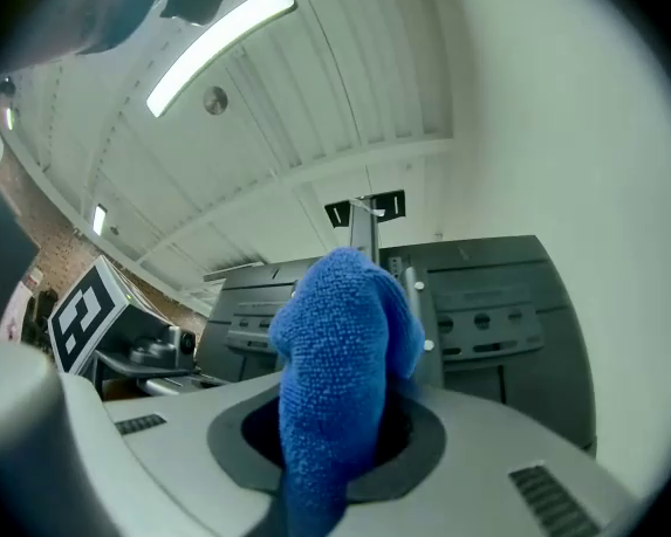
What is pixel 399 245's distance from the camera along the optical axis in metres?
2.097

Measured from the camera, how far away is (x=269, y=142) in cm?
123.7

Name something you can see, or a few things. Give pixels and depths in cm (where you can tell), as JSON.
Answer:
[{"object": "cloth", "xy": [337, 366], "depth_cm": 5.8}, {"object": "screen", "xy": [497, 308]}]

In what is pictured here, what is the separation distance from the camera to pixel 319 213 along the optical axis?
6.000 feet

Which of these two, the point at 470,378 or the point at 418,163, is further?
the point at 418,163

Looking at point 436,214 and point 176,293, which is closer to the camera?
point 436,214

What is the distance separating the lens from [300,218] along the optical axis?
1.890 meters

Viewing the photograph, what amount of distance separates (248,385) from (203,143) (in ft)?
6.548

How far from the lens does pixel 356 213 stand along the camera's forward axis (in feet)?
1.527

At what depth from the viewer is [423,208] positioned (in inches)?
64.76

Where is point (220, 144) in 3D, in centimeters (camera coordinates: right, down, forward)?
(-100.0, -111.3, 120.9)

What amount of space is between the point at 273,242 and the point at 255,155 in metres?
1.133

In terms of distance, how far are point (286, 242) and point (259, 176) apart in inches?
36.24

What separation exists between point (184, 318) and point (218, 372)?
14.407 feet

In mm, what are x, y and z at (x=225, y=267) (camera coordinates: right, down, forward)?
(-1934, -37, 2783)

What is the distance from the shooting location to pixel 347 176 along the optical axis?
146.9cm

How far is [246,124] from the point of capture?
1.099 metres
